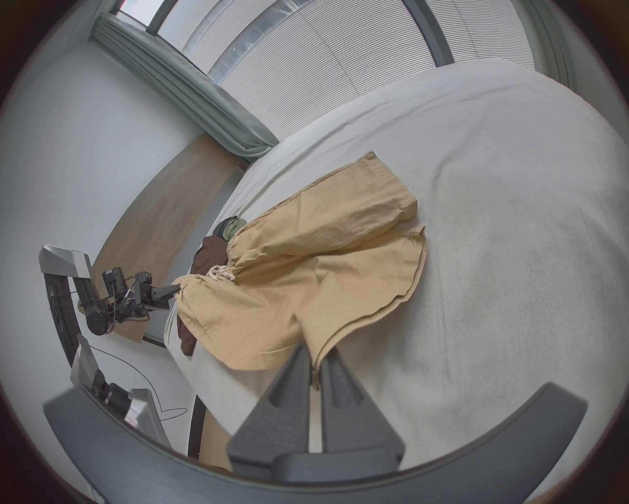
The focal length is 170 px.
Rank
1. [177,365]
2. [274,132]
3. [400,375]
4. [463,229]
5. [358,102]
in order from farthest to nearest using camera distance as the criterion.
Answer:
[274,132]
[358,102]
[177,365]
[463,229]
[400,375]

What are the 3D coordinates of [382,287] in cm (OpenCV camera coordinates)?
(7.3, 3.6, 17.0)

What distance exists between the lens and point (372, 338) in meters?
0.174

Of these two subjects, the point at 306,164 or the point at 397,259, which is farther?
the point at 306,164

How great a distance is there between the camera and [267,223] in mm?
430

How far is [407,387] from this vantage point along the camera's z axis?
12.4 centimetres

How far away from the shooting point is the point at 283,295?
0.871 ft

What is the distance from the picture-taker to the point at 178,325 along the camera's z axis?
1.599 feet

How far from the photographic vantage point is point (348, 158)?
1.309ft

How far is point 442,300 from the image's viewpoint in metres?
0.146

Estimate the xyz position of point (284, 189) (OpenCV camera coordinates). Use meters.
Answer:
(-0.097, -0.206, 0.533)

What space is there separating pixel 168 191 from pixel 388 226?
1.192 meters

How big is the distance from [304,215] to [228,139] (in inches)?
46.98

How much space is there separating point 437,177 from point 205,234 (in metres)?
1.156

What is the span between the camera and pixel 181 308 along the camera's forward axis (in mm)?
260

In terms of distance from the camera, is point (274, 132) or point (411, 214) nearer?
point (411, 214)

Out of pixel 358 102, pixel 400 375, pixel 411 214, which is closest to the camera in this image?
pixel 400 375

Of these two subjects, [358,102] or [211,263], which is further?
[358,102]

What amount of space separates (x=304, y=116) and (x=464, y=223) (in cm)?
129.2

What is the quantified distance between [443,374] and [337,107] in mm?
1250

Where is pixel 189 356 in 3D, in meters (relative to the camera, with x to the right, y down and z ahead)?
(-0.387, 0.322, 0.400)

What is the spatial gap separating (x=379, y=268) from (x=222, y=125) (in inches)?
56.47

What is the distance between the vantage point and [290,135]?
1147 millimetres
